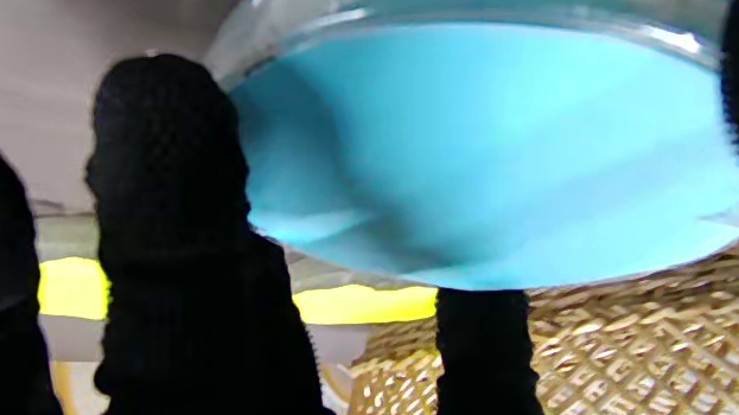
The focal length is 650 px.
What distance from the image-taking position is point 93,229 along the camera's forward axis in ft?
0.716

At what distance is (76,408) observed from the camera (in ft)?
1.806

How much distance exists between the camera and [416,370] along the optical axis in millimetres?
345

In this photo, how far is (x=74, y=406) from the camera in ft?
1.806

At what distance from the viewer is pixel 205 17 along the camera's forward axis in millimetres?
117

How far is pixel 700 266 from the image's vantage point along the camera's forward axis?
0.300 metres

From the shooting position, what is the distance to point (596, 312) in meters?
0.292
